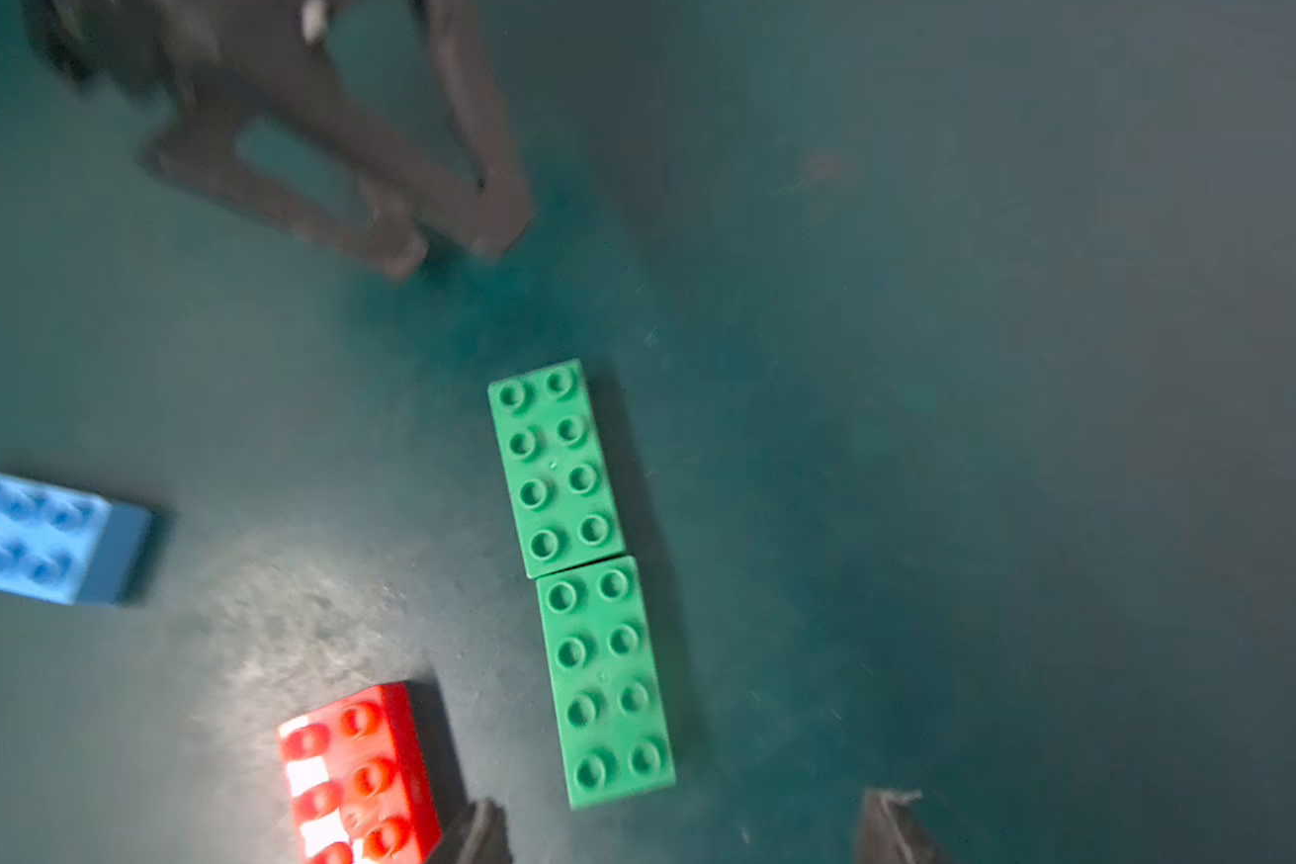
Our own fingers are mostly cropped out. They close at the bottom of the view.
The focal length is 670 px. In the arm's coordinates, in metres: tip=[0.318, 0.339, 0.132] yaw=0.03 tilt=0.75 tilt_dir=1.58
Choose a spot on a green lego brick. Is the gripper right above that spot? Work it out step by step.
Green lego brick: at (608, 704)
Going straight down, the gripper lands at: (665, 755)
Error right in the picture ~ -0.019 m
Error up in the picture ~ 0.014 m
Picture right, in the arm's axes = (cos(yaw), sin(yaw)) = (cos(0.03), sin(0.03)) = (1.000, 0.030)
Picture up, in the arm's axes = (-sin(yaw), cos(yaw)) = (-0.030, 1.000)
Move = error right * picture right + error up * picture up = -0.019 * (1.000, 0.030) + 0.014 * (-0.030, 1.000) = (-0.019, 0.013) m
New position = tip + move = (0.318, 0.339) + (-0.019, 0.013) = (0.299, 0.352) m
Length of the move = sqrt((-0.019)**2 + 0.013**2) = 0.023 m
Lined up (within 0.02 m)? 0.023 >= 0.02, so no
